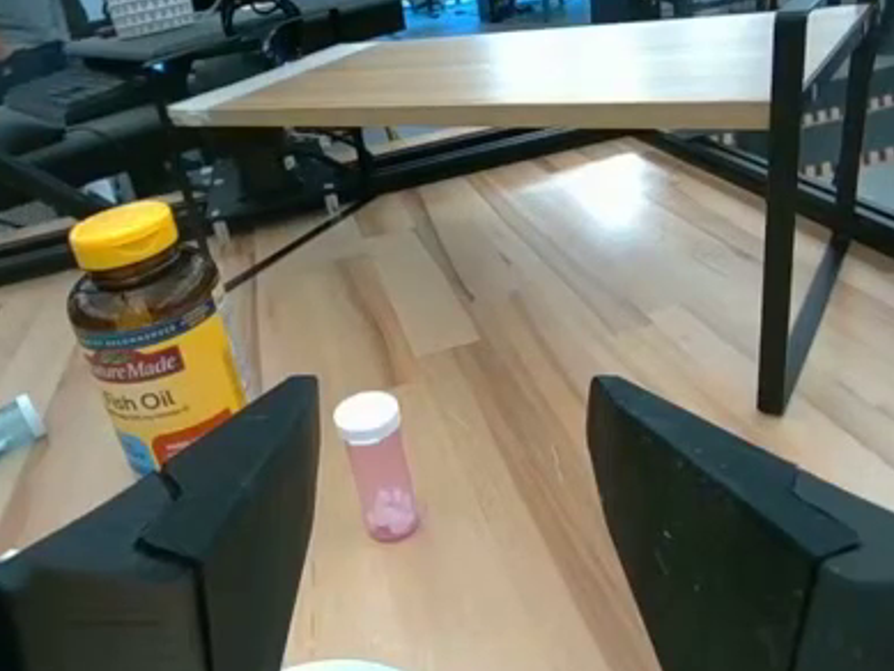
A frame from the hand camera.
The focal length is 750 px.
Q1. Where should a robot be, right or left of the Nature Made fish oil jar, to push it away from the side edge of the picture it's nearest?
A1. Left.

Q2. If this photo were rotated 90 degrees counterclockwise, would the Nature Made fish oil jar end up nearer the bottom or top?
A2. Bottom.

